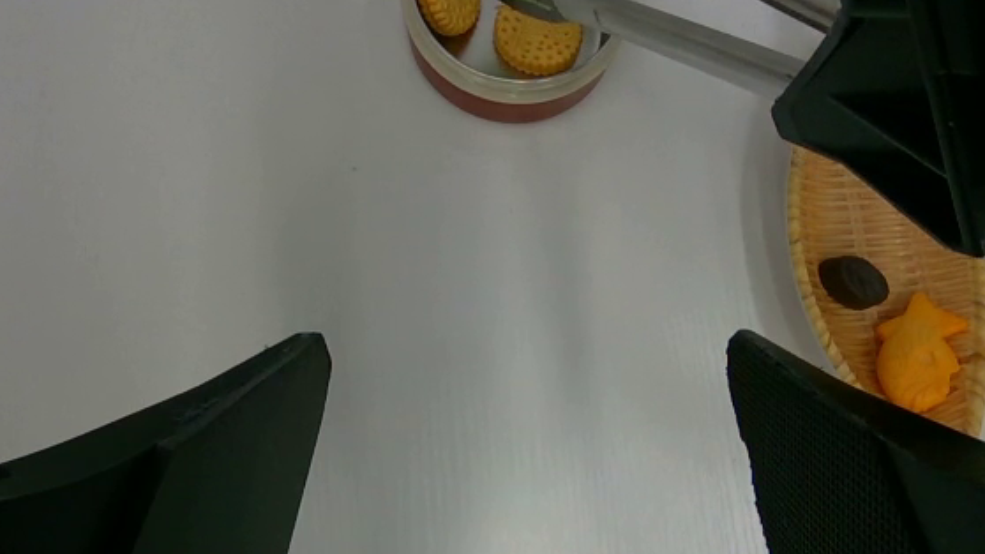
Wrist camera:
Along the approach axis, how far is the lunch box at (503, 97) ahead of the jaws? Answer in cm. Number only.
20.3
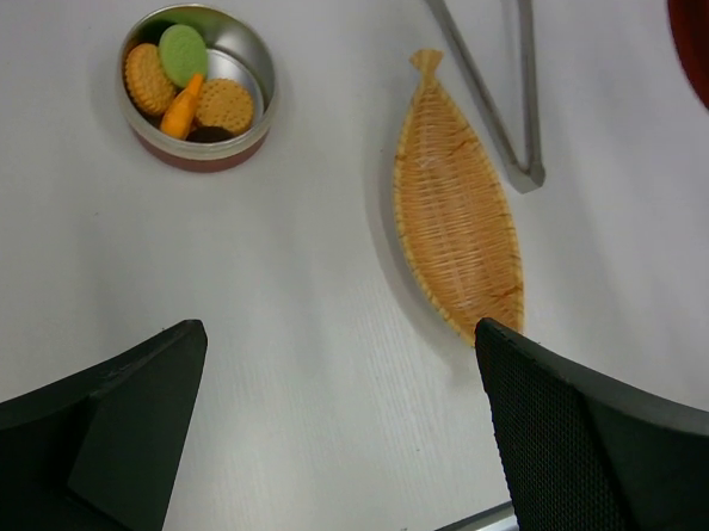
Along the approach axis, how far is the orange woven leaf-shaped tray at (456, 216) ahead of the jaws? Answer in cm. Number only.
22.4
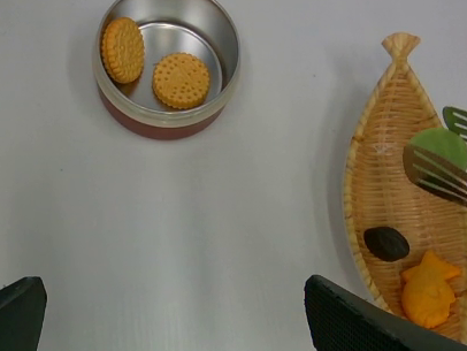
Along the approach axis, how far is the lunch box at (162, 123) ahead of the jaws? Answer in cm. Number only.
20.1
